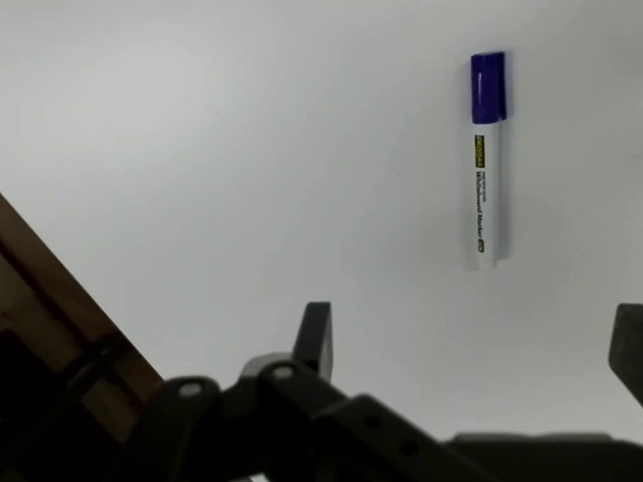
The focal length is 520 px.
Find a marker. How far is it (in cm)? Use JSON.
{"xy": [486, 63], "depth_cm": 29.1}
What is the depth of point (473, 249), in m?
0.353
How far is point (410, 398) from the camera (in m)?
0.419
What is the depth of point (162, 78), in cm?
34.4
